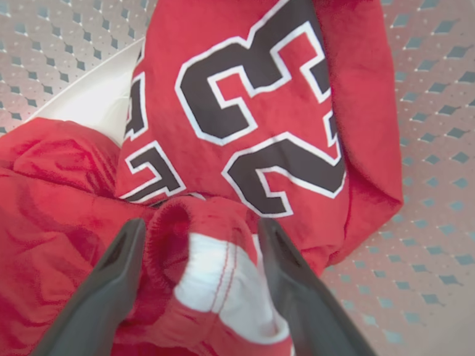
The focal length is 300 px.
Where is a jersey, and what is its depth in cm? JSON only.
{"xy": [261, 103], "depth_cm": 12.7}
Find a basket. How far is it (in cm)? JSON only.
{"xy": [465, 209], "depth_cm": 14.1}
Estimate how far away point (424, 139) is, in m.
0.157
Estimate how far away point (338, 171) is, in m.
0.141
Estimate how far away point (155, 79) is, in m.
0.134
